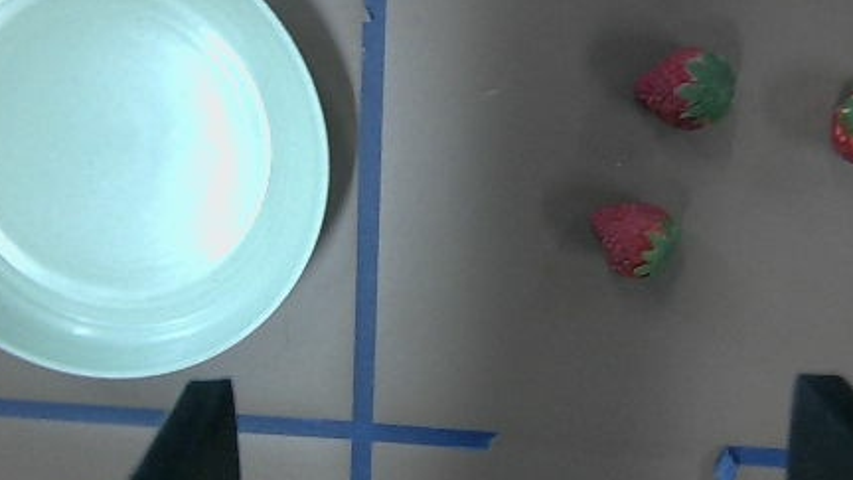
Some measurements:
[request] For a two-finger grasp, how wide is the strawberry seen at (x=636, y=232)? In millimeters, please.
[reply] 30 mm
[request] Checking: how far is the plate from my camera right now? In millimeters, please.
[reply] 395 mm
[request] Calculate the distance from the plate seen at (x=97, y=141) to the strawberry seen at (x=636, y=232). In millimeters, please.
[reply] 230 mm
